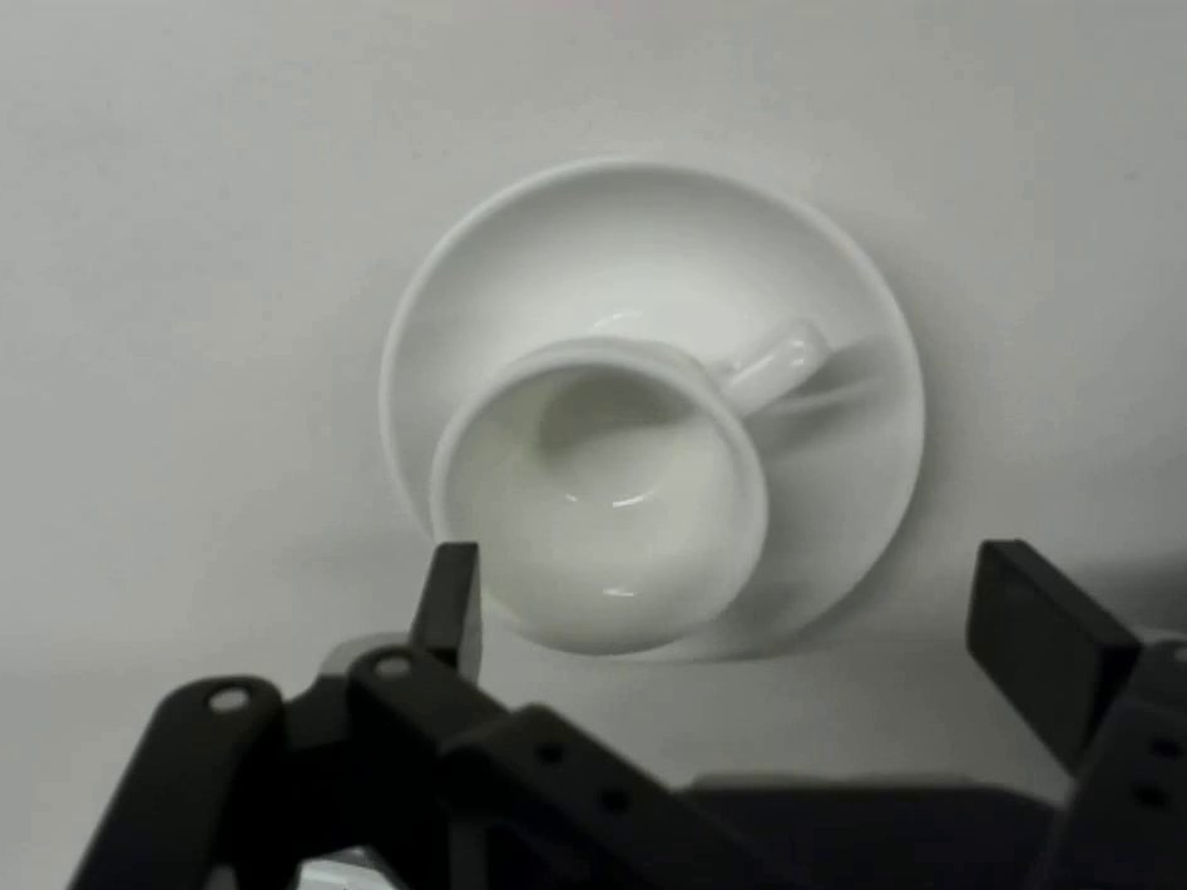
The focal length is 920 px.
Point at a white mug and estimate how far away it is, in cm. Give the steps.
Pixel: (594, 471)
Endpoints: (430, 508), (765, 482)
Span in pixels = sqrt((765 - 430)^2 + (508 - 482)^2) = 336 px
Actual span: about 7.4 cm
Distance from the camera = focal length * actual span / span in pixels = 920 * 7.4 / 336 = 20.3 cm
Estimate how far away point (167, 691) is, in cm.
29.0
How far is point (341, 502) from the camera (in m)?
0.247
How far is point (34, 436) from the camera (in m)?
0.259
